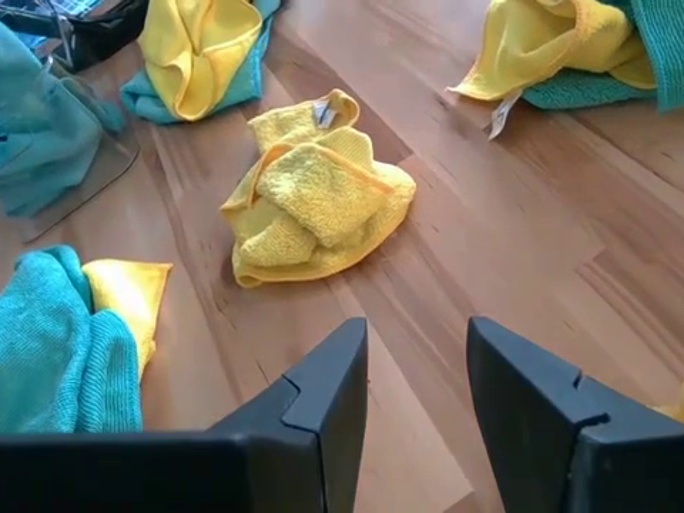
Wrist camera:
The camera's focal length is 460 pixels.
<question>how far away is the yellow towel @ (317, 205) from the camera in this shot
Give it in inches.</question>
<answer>Looks like 11in.</answer>
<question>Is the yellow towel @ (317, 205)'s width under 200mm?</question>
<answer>yes</answer>
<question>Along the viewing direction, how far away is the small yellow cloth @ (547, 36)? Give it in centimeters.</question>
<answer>About 27cm from the camera.</answer>
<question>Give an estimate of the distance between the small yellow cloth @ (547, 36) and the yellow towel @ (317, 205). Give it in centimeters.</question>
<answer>About 17cm, straight-line.</answer>
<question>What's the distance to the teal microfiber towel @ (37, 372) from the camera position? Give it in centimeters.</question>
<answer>I'd say 27cm.</answer>
